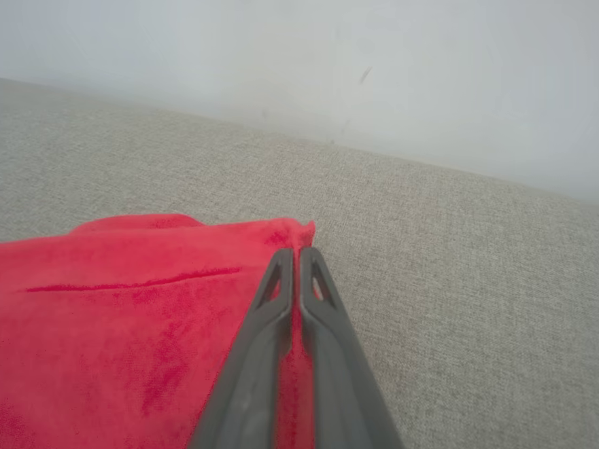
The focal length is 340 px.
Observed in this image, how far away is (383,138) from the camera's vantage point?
15.56 inches

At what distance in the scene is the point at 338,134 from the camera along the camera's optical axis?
412 mm

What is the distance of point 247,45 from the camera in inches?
15.00

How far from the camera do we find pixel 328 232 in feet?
0.60

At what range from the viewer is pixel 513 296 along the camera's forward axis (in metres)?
0.15

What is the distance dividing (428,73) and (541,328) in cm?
28.1

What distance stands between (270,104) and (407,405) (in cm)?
37.7

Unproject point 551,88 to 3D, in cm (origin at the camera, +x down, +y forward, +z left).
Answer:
(-12.7, 30.4, -23.5)

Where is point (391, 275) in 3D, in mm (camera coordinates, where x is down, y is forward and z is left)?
(25, 160, -45)

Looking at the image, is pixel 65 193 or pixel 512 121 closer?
pixel 65 193

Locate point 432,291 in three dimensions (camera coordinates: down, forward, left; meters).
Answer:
(0.031, 0.152, -0.063)

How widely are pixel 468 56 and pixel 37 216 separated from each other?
0.37 metres

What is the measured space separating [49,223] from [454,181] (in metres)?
0.26

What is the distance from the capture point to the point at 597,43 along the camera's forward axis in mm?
271

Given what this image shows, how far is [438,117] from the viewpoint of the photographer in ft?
1.18

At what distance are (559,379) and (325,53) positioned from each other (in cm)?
34.6

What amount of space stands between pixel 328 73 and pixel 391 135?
0.323ft

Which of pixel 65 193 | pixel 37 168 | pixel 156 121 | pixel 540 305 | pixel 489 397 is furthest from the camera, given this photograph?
pixel 156 121

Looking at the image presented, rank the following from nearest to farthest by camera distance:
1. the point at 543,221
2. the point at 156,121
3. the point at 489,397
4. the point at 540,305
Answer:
the point at 489,397 → the point at 540,305 → the point at 543,221 → the point at 156,121

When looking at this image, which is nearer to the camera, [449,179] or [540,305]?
[540,305]

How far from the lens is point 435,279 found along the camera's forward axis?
15.7 centimetres

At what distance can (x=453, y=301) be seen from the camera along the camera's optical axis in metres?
0.15

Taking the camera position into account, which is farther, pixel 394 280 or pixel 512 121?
pixel 512 121
